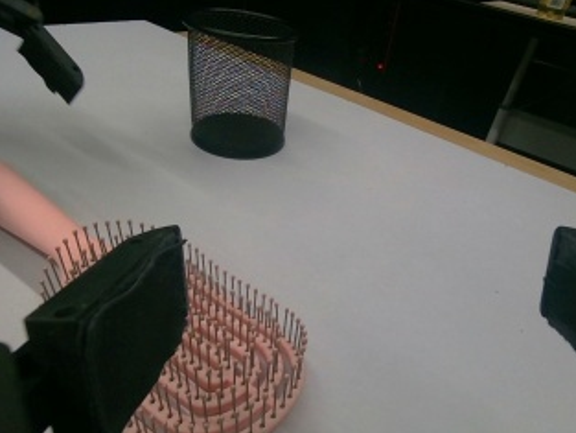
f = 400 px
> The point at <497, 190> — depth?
about 35 cm
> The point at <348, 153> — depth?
about 37 cm
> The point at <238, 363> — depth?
about 18 cm
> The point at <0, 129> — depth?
about 33 cm
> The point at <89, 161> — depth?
about 31 cm
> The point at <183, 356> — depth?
about 18 cm
